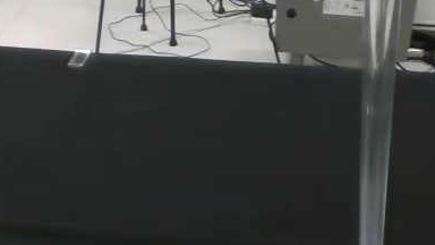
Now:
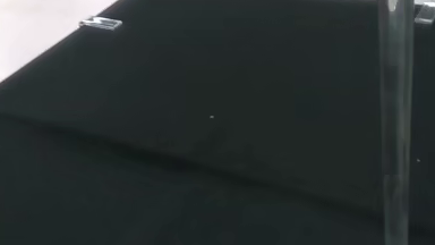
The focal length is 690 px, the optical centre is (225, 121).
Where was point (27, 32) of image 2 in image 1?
out of view
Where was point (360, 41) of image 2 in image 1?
[20, 87]
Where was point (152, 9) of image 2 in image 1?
out of view
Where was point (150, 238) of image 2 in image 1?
out of view
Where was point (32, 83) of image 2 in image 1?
out of view
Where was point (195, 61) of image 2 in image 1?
out of view
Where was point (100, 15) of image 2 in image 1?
out of view
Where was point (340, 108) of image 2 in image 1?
out of view
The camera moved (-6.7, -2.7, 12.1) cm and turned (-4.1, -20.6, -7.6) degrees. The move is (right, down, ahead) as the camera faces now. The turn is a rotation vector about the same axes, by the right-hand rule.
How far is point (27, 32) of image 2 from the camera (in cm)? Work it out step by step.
In image 1: out of view, so can't triangulate
Depth by eye ≈ 244.6 cm
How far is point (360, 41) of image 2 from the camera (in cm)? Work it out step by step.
In image 1: (20, 87)
Lens distortion: small
With the camera's turn undone = (20, 87) rotated by (4.1, 20.6, 7.6) degrees = (282, 29)
Shift in x = 282 - 360 = -78 px
Pixels from centre = 282 - 225 = 57 px
Depth = (focal length * move right - pixels from centre * move ahead) / shift = (690 * (-6.7) - 57 * 12.1) / (-78) = (-4623 - 689.7) / (-78) = -5312.7 / (-78) = 68.1 cm
